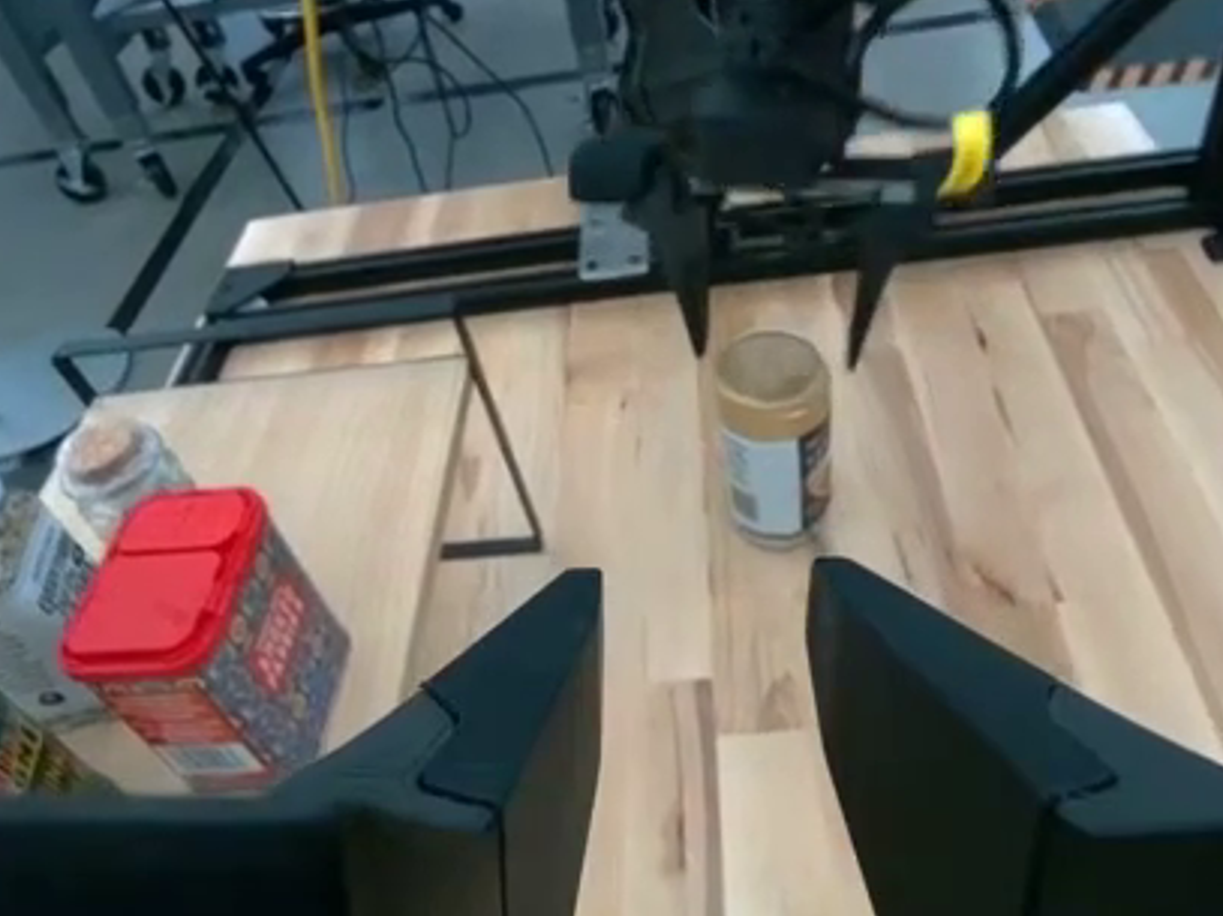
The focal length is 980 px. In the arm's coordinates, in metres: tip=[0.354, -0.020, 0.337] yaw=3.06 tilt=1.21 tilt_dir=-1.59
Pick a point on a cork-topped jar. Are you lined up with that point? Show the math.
Cork-topped jar: pixel (118, 467)
Spot straight below the gripper: below the image
Error right in the image ~ -0.221 m
Error up in the image ~ 0.196 m
Image right, in the arm's axes = (cos(yaw), sin(yaw)) = (cos(3.06), sin(3.06)) = (-0.997, 0.082)
Image up, in the arm's axes = (-sin(yaw), cos(yaw)) = (-0.082, -0.997)
Move = error right * image right + error up * image up = -0.221 * (-0.997, 0.082) + 0.196 * (-0.082, -0.997) = (0.204, -0.214) m
New position = tip + move = (0.354, -0.020) + (0.204, -0.214) = (0.558, -0.234) m
Length of the move = sqrt(0.204**2 + (-0.214)**2) = 0.296 m
Lined up (within 0.02 m)? 0.296 >= 0.02, so no
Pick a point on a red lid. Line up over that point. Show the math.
Red lid: pixel (157, 599)
Spot straight below the gripper: below the image
Error right in the image ~ -0.161 m
Error up in the image ~ 0.109 m
Image right, in the arm's axes = (cos(yaw), sin(yaw)) = (cos(3.06), sin(3.06)) = (-0.997, 0.082)
Image up, in the arm's axes = (-sin(yaw), cos(yaw)) = (-0.082, -0.997)
Move = error right * image right + error up * image up = -0.161 * (-0.997, 0.082) + 0.109 * (-0.082, -0.997) = (0.152, -0.122) m
New position = tip + move = (0.354, -0.020) + (0.152, -0.122) = (0.506, -0.142) m
Length of the move = sqrt(0.152**2 + (-0.122)**2) = 0.195 m
Already lined up (within 0.02 m)? 0.195 >= 0.02, so no
